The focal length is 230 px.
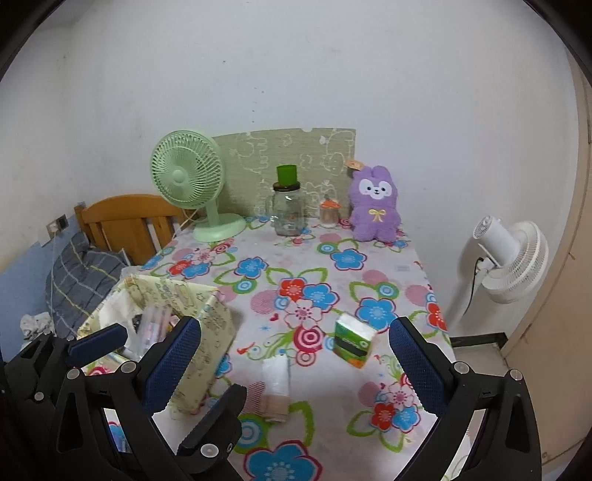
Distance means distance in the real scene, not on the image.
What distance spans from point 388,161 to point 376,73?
10.74 inches

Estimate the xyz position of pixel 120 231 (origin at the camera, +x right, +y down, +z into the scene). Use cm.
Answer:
(-85.5, -11.1, 88.1)

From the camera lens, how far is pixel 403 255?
0.505 meters

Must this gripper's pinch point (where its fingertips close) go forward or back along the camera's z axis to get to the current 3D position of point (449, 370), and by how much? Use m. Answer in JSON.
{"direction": "back", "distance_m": 0.068}

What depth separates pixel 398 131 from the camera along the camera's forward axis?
536 millimetres

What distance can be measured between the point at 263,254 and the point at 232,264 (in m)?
0.078

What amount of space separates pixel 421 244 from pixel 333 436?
2.235ft

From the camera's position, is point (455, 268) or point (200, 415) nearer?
point (200, 415)

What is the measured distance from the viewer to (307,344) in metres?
0.322

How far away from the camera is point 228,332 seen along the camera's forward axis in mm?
314

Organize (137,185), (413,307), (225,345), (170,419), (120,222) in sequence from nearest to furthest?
(170,419) < (225,345) < (413,307) < (137,185) < (120,222)

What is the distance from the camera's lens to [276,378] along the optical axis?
0.848 feet

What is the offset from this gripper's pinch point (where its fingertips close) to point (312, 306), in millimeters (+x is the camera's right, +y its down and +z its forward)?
(32, 56, 260)

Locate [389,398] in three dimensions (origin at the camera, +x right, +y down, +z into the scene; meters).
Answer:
(0.122, 0.186, 0.229)

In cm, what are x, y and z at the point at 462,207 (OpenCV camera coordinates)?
(56.4, -15.3, 59.8)

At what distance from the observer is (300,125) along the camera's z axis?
58.4 cm

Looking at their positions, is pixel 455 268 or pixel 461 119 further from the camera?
pixel 455 268

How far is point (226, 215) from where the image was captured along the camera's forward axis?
0.729m

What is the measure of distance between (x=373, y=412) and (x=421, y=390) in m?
0.209

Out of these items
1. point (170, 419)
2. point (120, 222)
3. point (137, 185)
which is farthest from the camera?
point (120, 222)

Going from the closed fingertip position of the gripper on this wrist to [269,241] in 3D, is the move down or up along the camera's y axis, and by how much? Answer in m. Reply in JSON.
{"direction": "up", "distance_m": 0.068}

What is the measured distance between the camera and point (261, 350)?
315 mm

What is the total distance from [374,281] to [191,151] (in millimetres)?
491

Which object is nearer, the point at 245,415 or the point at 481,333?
the point at 245,415

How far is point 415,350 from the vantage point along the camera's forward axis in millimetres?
80

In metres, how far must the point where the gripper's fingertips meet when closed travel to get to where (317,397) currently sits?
0.188

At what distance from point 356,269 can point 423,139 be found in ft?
1.473
